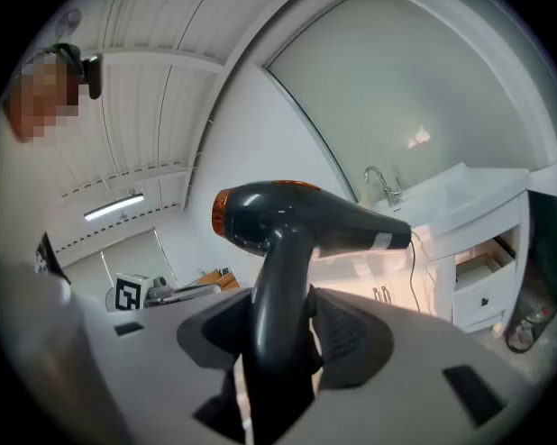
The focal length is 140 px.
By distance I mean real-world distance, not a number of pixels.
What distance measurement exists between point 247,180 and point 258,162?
0.878 ft

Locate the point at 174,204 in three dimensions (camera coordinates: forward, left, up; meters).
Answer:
(3.414, 3.044, 0.533)

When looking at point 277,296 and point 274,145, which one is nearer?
point 277,296

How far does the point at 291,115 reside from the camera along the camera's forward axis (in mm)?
913

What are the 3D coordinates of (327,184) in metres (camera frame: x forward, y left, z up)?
(0.917, -0.350, 0.273)

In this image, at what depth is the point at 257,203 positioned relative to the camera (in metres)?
0.111

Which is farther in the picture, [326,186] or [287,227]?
[326,186]

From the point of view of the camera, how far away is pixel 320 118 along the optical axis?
35.97 inches

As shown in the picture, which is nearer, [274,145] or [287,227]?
[287,227]

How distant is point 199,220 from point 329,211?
141.40 inches

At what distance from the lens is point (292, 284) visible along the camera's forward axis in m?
0.083

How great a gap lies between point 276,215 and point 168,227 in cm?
443.1

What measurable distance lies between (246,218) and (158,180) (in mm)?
3327

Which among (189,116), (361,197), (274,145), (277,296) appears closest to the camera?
(277,296)

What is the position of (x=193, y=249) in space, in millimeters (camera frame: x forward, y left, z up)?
(3478, 2414, -758)

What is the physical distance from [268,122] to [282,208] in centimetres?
132.3

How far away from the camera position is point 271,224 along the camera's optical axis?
0.358ft

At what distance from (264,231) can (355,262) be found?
18.69 inches

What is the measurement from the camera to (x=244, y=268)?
1.101 meters

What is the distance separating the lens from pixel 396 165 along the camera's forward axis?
0.682 metres

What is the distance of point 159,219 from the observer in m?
3.163

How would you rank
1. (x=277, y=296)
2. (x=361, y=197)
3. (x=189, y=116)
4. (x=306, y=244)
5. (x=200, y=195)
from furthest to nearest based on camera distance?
(x=200, y=195) → (x=189, y=116) → (x=361, y=197) → (x=306, y=244) → (x=277, y=296)

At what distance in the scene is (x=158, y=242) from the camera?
3.059 meters
